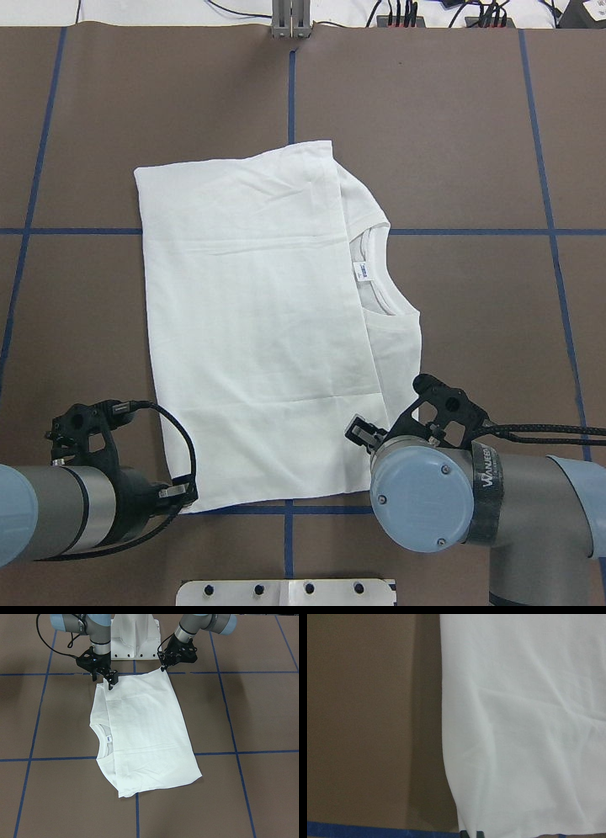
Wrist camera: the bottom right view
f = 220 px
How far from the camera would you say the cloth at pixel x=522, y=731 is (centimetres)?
Looks like 21.2 centimetres.
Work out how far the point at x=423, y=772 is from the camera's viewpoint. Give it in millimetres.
Close to 178 millimetres.
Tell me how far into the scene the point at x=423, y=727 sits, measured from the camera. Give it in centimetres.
I'd estimate 17.8 centimetres.
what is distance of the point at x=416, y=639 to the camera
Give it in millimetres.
Roughly 175 millimetres from the viewpoint.
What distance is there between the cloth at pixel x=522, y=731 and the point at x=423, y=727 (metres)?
Straight line: 0.097 metres.
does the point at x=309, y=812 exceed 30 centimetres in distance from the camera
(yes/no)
No.
